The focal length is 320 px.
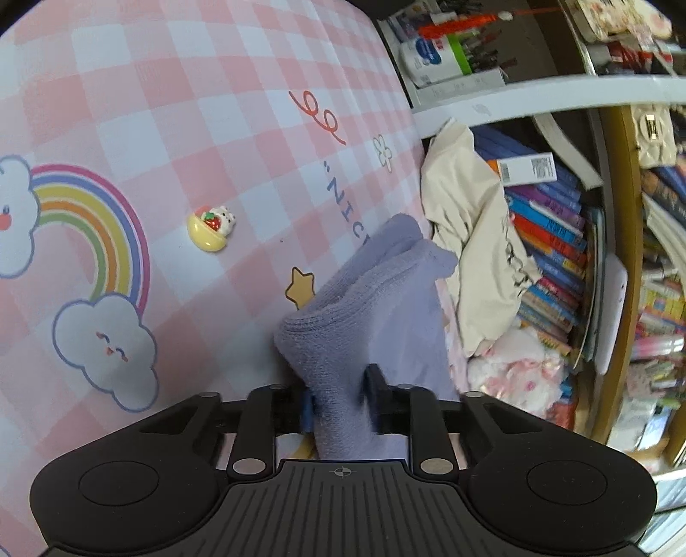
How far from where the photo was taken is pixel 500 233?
0.432m

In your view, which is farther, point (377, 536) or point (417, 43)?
point (417, 43)

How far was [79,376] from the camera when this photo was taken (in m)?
0.073

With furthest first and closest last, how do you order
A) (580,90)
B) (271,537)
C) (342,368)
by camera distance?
1. (580,90)
2. (342,368)
3. (271,537)

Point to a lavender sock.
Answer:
(365,325)

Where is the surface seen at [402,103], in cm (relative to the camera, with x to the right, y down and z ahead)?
(7.7, -25.5, 36.6)

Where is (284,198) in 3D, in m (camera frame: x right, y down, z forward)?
(-0.032, -0.052, 0.164)

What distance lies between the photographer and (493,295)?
463 millimetres

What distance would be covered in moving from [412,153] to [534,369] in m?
0.391

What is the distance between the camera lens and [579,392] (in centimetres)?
62.8

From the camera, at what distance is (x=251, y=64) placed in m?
0.144

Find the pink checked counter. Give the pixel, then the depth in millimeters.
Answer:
(214, 107), 124 millimeters

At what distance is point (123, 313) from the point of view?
3.53 inches

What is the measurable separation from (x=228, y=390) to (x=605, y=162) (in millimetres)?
628

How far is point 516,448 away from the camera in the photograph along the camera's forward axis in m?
0.061

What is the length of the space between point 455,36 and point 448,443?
0.544 m

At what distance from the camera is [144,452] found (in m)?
0.057

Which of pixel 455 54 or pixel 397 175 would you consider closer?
pixel 397 175

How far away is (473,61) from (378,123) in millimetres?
371

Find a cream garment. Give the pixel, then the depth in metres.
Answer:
[471, 239], 0.411 metres
